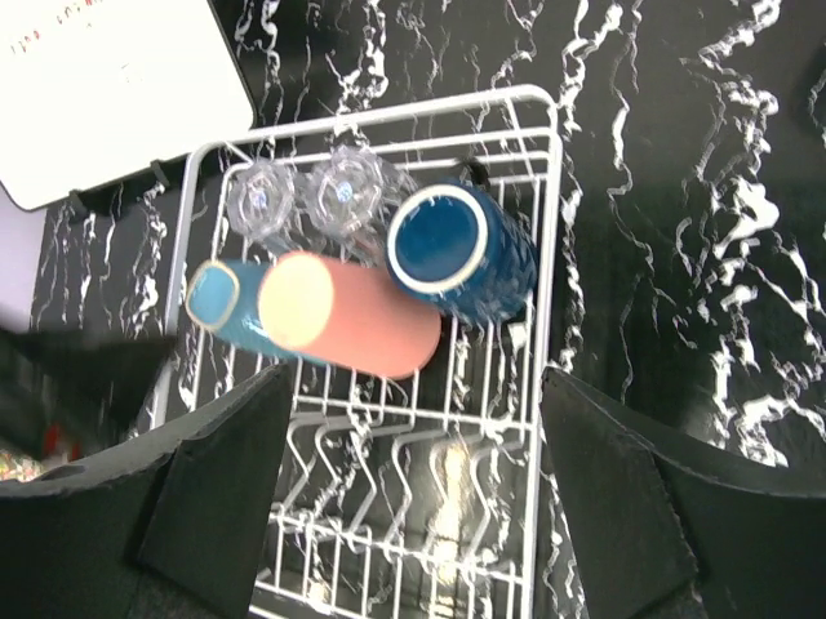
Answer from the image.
1. right shift needed to reach the salmon-pink tumbler at 331,310? Reply YES or NO.
NO
2. gripper axis vs the navy mug at 460,254: inside 2 inches? Reply YES or NO.
NO
3. what depth is the navy mug at 460,254 at
Use inches. Leave out the unit.
12.4
4. How far forward until the jaws are level with the salmon-pink tumbler at 331,310, in inches? Leave out the unit.
4.5
